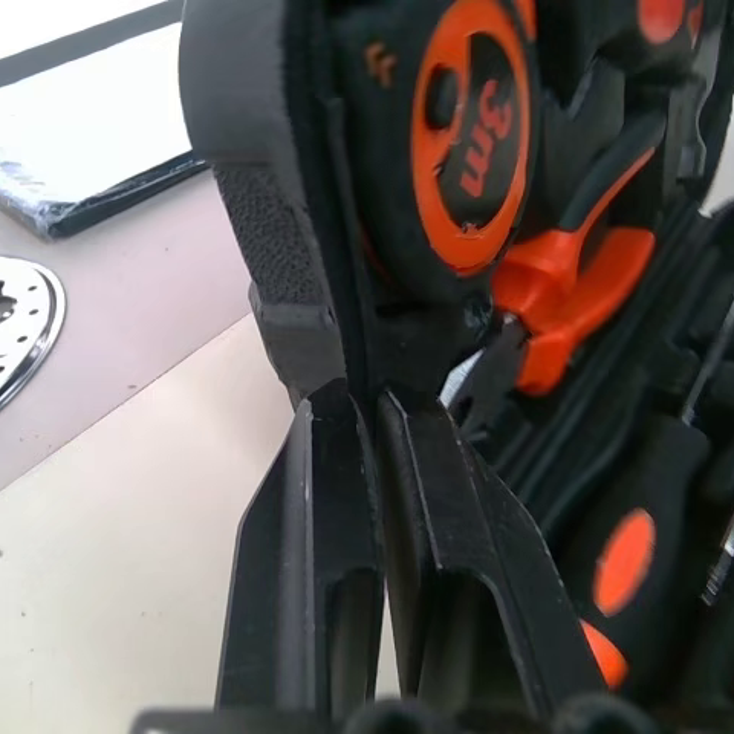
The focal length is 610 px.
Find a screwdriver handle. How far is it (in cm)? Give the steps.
Pixel: (618, 565)
Edges: (573, 538), (678, 559)
Apparent size = sqrt((678 - 573)^2 + (559 - 538)^2) = 107 px
Physical size ≈ 2.6 cm
Depth = focal length * physical size / apparent size = 610 * 2.6 / 107 = 14.8 cm
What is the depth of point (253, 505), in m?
0.068
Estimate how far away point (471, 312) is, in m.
0.118
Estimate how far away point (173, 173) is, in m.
0.401
